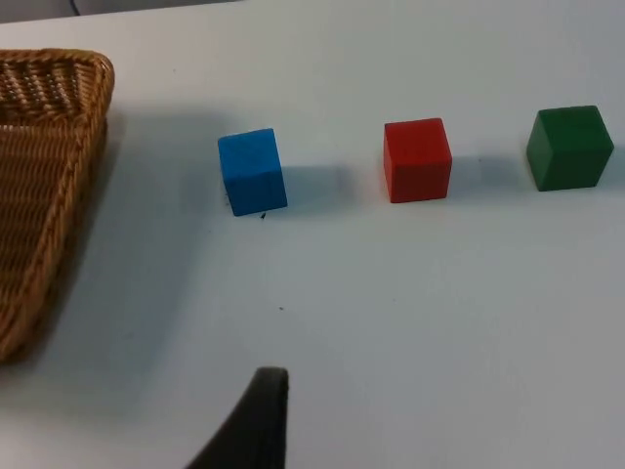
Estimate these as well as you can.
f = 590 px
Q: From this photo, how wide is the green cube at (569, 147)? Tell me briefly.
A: Approximately 69mm.
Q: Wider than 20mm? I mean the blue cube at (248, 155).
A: Yes
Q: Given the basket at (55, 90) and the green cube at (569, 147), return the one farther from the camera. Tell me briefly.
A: Probably the basket.
